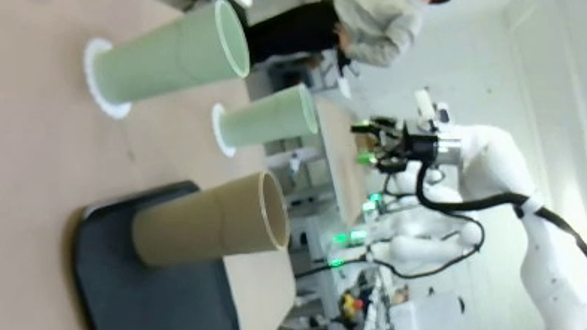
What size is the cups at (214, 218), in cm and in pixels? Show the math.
True size: about 17.4 cm
Opposite edges: (132, 231), (286, 208)
Apparent size = sqrt((286 - 132)^2 + (231 - 208)^2) = 156 px
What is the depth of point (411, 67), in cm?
484.6
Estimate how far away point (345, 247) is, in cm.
272.5
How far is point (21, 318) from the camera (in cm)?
40.6
